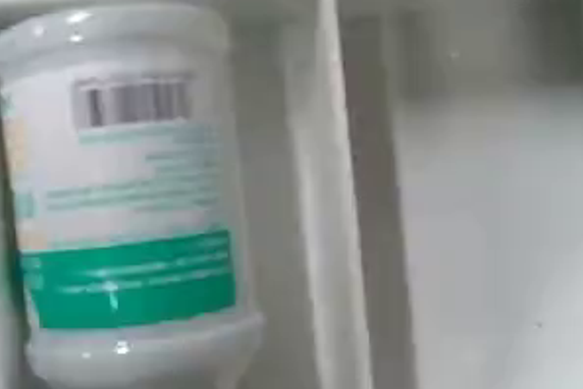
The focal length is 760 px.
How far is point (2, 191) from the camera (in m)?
0.138
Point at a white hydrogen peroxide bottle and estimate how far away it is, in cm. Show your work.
Position in the image: (114, 91)
Edge pixels: (26, 295), (246, 269)
Size in pixels = √((246 - 26)² + (295 - 269)²) = 222 px
Real size ≈ 4.0 cm
Distance from the camera = focal length × real size / size in pixels = 760 × 4.0 / 222 = 13.7 cm
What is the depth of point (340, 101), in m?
0.141
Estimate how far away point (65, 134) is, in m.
0.128
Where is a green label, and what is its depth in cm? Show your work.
Position in the image: (171, 277)
Edge pixels: (29, 294), (232, 272)
Size in pixels = √((232 - 29)² + (294 - 272)²) = 204 px
Real size ≈ 3.6 cm
Distance from the camera = focal length × real size / size in pixels = 760 × 3.6 / 204 = 13.4 cm
